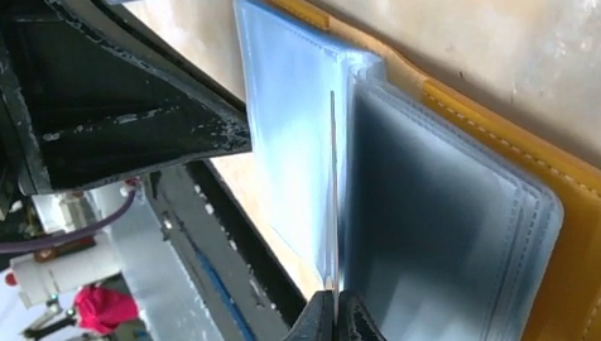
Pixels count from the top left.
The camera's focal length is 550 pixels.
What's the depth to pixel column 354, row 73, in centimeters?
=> 14.6 centimeters
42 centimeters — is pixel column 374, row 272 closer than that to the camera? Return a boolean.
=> True
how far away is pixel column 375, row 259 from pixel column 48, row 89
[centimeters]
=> 12.2 centimeters
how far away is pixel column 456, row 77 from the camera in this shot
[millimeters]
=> 122 millimeters
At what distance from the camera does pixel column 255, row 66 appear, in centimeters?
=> 19.7 centimeters
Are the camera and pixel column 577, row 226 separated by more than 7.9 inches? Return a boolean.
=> False
